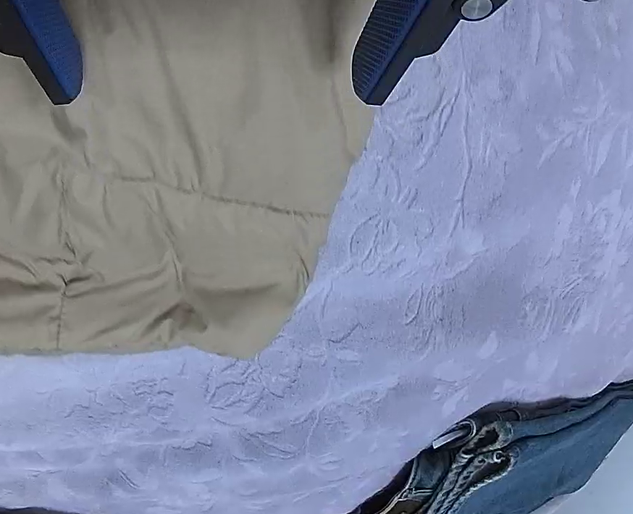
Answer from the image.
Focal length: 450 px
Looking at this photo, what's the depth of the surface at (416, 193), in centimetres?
22.3 cm
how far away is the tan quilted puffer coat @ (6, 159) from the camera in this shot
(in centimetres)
11.2 cm
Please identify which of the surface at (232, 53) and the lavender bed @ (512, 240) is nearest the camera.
The surface at (232, 53)
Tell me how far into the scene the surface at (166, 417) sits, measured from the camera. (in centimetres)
26.7 cm
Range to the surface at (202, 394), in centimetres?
26.3 cm
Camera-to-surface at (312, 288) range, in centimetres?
24.2 cm
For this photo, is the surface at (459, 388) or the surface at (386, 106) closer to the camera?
The surface at (386, 106)
